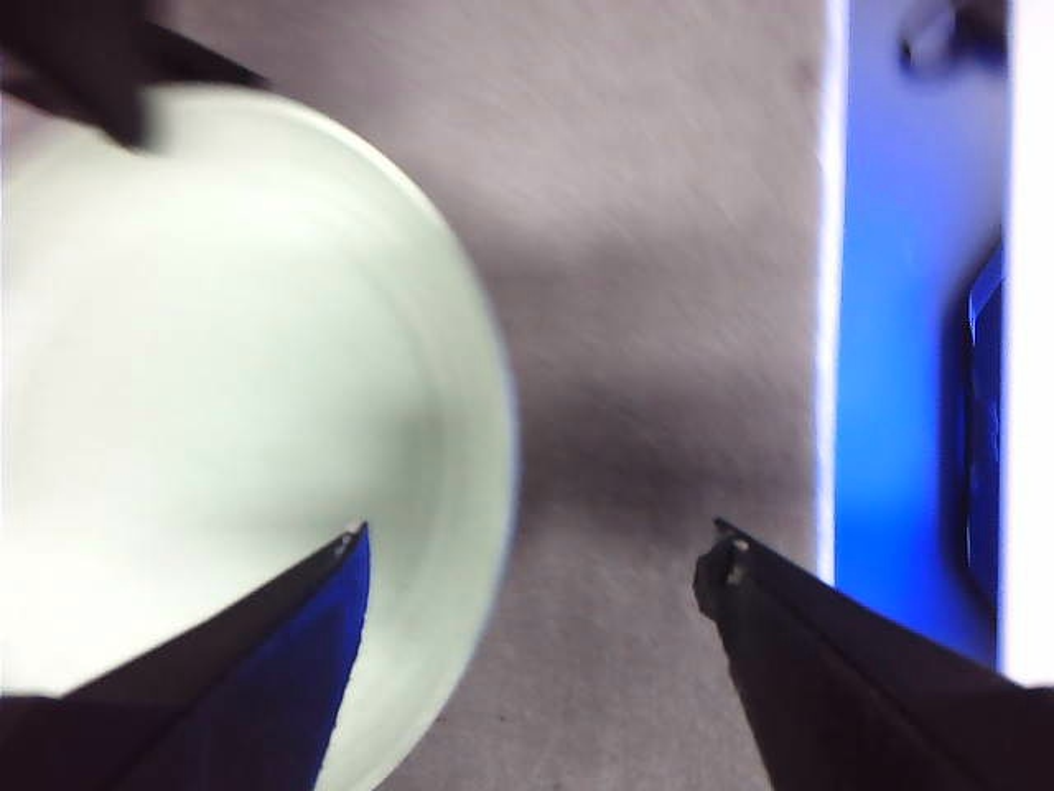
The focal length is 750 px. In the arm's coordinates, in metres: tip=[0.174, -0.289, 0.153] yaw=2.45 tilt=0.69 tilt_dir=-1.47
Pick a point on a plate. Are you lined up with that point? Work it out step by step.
Plate: pixel (214, 411)
Spot straight below the gripper: (745, 513)
Error right in the picture ≈ -0.136 m
Error up in the picture ≈ 0.034 m
Picture right, in the arm's axes = (cos(yaw), sin(yaw)) = (cos(2.45), sin(2.45)) = (-0.770, 0.638)
Picture up, in the arm's axes = (-sin(yaw), cos(yaw)) = (-0.638, -0.770)
Move = error right × picture right + error up × picture up = -0.136 × (-0.770, 0.638) + 0.034 × (-0.638, -0.770) = (0.083, -0.113) m
Goal = tip + move = (0.174, -0.289) + (0.083, -0.113) = (0.257, -0.402) m
Distance to move = √(0.083² + (-0.113)²) = 0.140 m
Lined up (within 0.02 m)? 0.140 ≥ 0.02, so no
